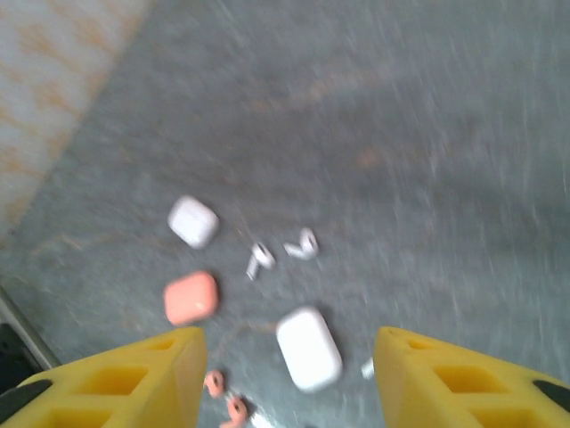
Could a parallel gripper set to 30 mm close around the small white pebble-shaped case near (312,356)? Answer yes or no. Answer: no
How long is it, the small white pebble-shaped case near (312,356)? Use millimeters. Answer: 61 mm
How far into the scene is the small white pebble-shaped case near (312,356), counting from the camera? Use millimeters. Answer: 274 mm
